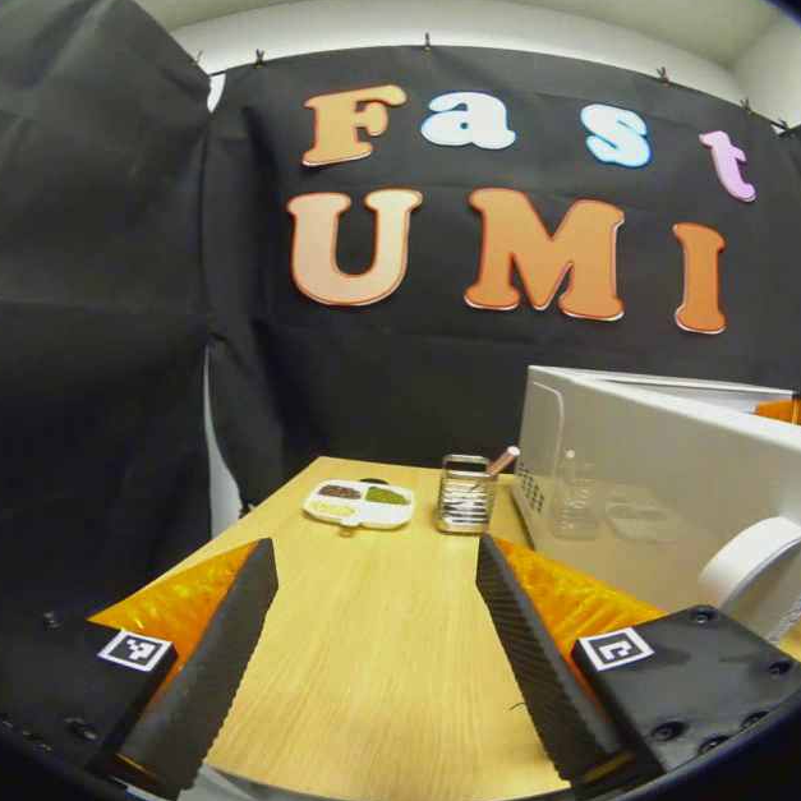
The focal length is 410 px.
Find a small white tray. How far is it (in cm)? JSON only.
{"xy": [355, 514], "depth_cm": 54.5}
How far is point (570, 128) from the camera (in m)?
0.80
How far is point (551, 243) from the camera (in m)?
0.84
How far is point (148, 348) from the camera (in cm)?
77.8
